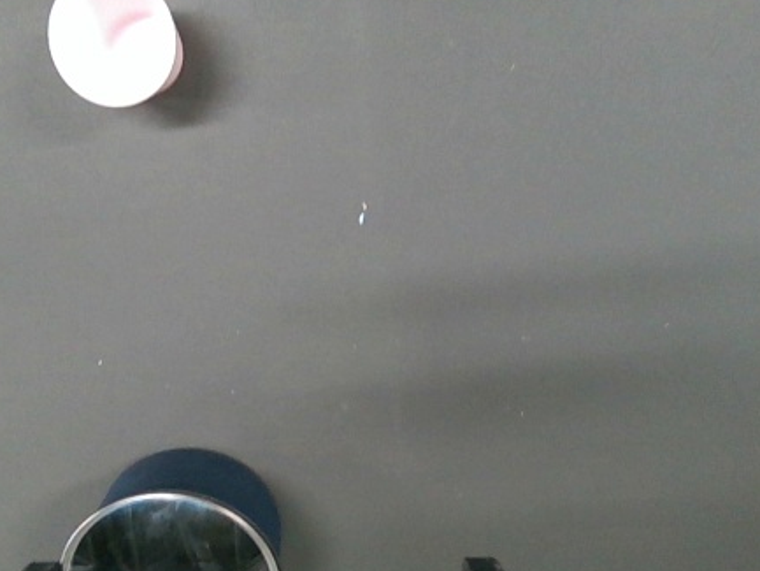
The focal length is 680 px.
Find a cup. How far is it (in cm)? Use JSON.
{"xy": [111, 32], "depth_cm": 44.1}
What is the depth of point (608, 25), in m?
0.47
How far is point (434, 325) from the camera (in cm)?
54.0
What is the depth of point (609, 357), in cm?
54.7
